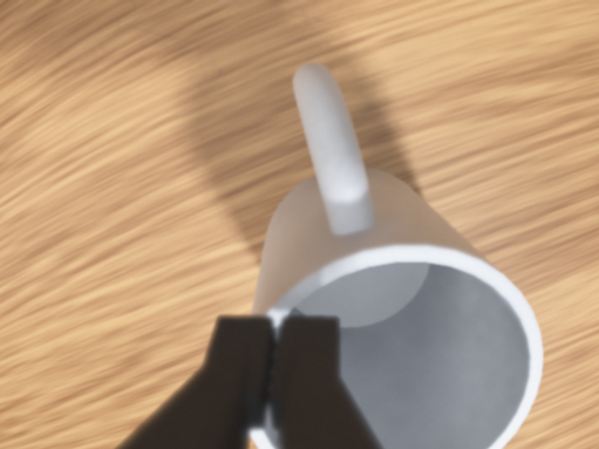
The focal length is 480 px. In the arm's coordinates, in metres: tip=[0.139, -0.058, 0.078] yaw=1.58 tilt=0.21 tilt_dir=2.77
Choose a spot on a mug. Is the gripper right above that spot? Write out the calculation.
Mug: at (397, 319)
Where the gripper would land: (279, 312)
Gap right in the image ≈ 0.042 m
Gap up in the image ≈ -0.046 m
Image right, in the arm's axes = (cos(yaw), sin(yaw)) = (cos(1.58), sin(1.58)) = (-0.009, 1.000)
Image up, in the arm's axes = (-sin(yaw), cos(yaw)) = (-1.000, -0.009)
Move = gap right * image right + gap up * image up = 0.042 * (-0.009, 1.000) + (-0.046) * (-1.000, -0.009) = (0.046, 0.042) m
Goal = tip + move = (0.139, -0.058) + (0.046, 0.042) = (0.185, -0.016) m
Length of the move = sqrt(0.046^2 + 0.042^2) = 0.062 m
Lined up (within 0.02 m)? 0.062 >= 0.02, so no
